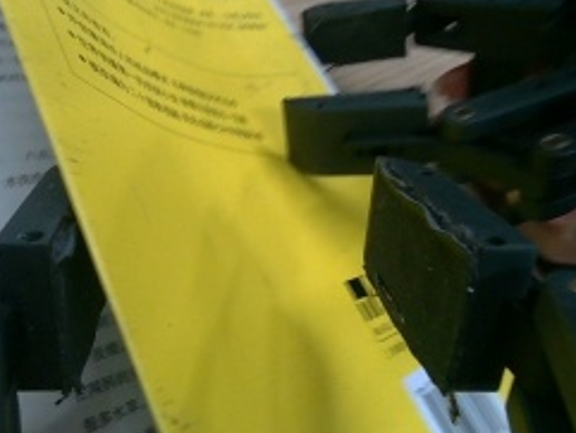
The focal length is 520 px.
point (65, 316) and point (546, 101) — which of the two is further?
point (546, 101)

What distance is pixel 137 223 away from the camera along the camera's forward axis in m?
0.108

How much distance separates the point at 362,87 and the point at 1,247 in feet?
0.648

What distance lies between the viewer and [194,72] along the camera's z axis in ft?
0.535

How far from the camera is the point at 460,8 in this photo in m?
0.201

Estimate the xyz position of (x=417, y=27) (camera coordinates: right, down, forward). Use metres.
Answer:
(0.050, -0.075, 0.212)

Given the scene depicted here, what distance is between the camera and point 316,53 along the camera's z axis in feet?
0.698

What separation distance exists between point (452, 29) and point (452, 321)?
0.161m

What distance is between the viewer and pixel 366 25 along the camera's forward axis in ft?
0.679

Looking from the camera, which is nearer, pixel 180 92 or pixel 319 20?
pixel 180 92

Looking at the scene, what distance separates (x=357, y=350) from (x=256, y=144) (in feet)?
0.224

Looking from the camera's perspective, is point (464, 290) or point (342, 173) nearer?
point (464, 290)

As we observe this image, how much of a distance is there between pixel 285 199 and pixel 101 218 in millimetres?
83

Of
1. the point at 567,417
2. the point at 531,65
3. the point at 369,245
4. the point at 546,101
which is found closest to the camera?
the point at 567,417

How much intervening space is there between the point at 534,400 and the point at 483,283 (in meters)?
0.017

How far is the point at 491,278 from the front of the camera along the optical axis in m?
0.075

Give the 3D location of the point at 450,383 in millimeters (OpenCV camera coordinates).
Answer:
(23, 25, 81)

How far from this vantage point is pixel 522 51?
0.641 ft

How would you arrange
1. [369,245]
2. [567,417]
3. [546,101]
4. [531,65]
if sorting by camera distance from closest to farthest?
[567,417], [369,245], [546,101], [531,65]

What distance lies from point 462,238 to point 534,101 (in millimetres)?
84

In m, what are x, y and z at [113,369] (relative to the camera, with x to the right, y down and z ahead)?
(-0.039, 0.035, 0.113)

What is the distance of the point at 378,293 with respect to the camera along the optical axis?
10.1 cm

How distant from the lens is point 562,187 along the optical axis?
13.7 centimetres
